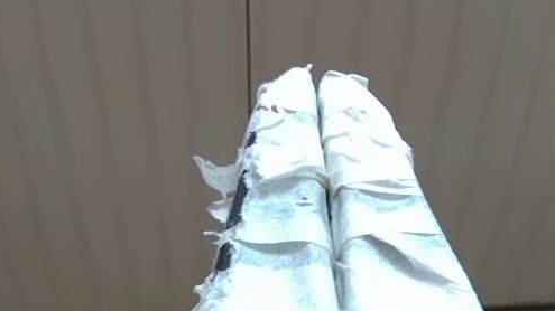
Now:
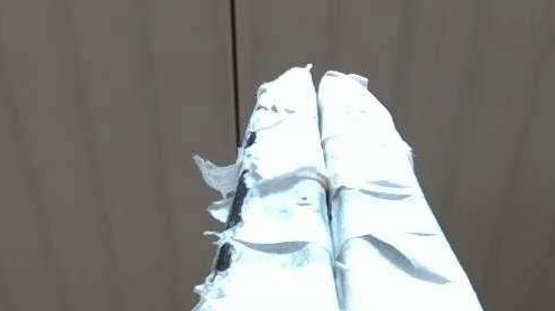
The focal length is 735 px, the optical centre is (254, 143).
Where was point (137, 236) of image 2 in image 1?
[167, 83]
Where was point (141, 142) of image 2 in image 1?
[174, 0]
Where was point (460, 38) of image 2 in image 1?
out of view
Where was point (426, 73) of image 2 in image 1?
out of view
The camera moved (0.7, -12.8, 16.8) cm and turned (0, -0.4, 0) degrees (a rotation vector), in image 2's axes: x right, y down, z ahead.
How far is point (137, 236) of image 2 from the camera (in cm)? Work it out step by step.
Same point in image 1: (167, 83)
Lens distortion: small
With the camera's turn undone = (167, 83) rotated by (0, 0.4, 0) degrees = (172, 83)
Parallax in y = 83 - 236 = -153 px
Pixels from centre = 83 - 143 = -60 px
Depth = (focal length * move down - pixels from centre * move ahead) / parallax = (735 * (-12.8) - (-60) * 16.8) / (-153) = (-9408 - (-1008)) / (-153) = -8400 / (-153) = 54.9 cm
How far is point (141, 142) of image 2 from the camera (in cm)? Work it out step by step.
Same point in image 1: (174, 0)
Lens distortion: small
With the camera's turn undone = (174, 0) rotated by (0, 0.4, 0) degrees = (179, 0)
Parallax in y = 0 - 142 = -142 px
Pixels from centre = 0 - 143 = -143 px
Depth = (focal length * move down - pixels from centre * move ahead) / parallax = (735 * (-12.8) - (-143) * 16.8) / (-142) = (-9408 - (-2402.4)) / (-142) = -7005.6 / (-142) = 49.3 cm
